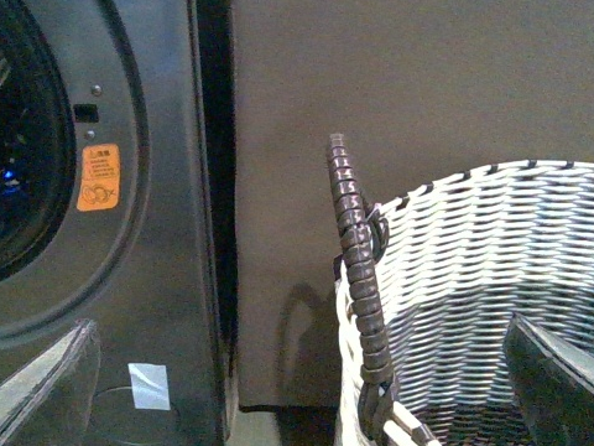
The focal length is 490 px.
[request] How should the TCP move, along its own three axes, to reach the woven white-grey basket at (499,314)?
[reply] It's 22.5 cm right, 23.9 cm down and 28.0 cm forward.
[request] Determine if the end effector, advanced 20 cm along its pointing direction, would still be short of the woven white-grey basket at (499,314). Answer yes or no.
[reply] yes
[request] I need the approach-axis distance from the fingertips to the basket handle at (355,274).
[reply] Still 8.4 cm.
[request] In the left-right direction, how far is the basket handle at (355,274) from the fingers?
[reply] 3.4 cm right, approximately.
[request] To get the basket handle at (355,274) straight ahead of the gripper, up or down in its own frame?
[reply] For pointing at the basket handle at (355,274), the required vertical shift in the gripper's frame is down.
